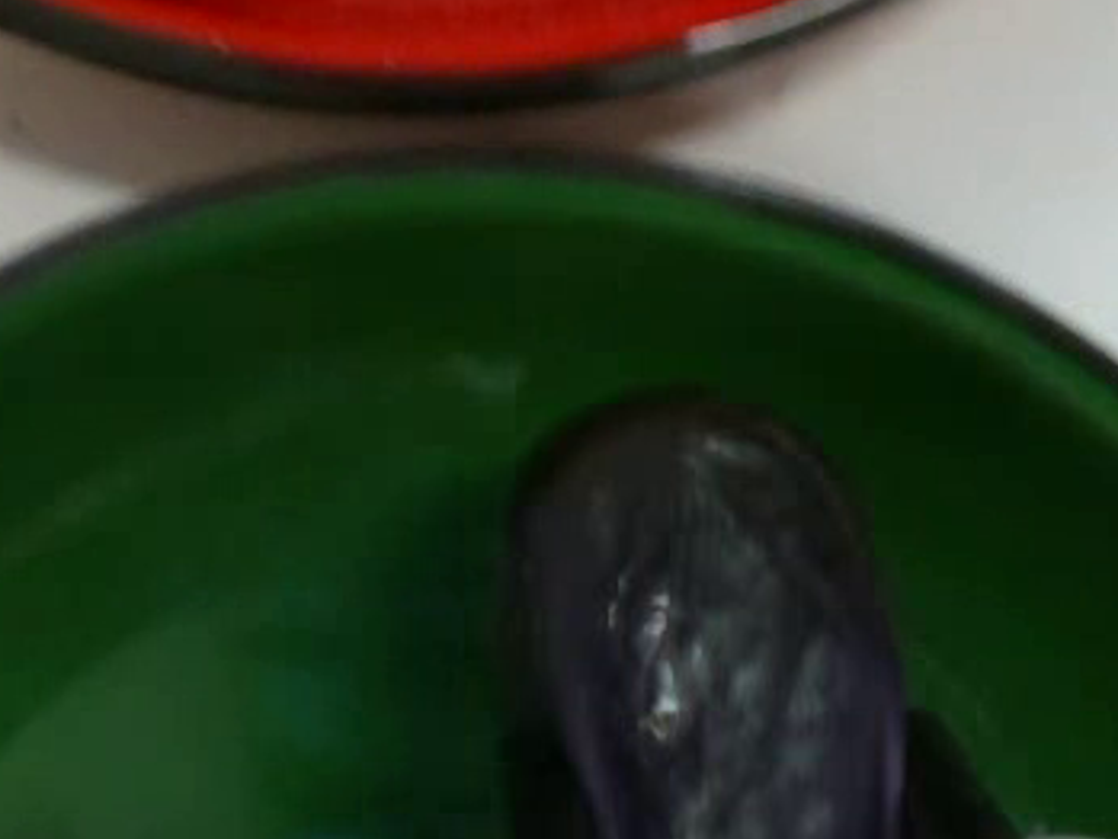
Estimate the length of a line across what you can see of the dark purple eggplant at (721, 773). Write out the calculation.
True size ≈ 3.1 cm
Opposite edges: (580, 794), (904, 748)
Size in pixels = sqrt((904 - 580)^2 + (794 - 748)^2) = 327 px
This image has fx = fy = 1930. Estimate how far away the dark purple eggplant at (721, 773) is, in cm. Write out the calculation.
Depth = focal length * true size / size in pixels = 1930 * 3.1 / 327 = 18.3 cm
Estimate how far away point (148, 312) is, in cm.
22.2
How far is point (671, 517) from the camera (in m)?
0.188
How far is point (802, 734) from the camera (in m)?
0.180
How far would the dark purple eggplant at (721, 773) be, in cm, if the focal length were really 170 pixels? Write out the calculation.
Depth = focal length * true size / size in pixels = 170 * 3.1 / 327 = 1.6 cm
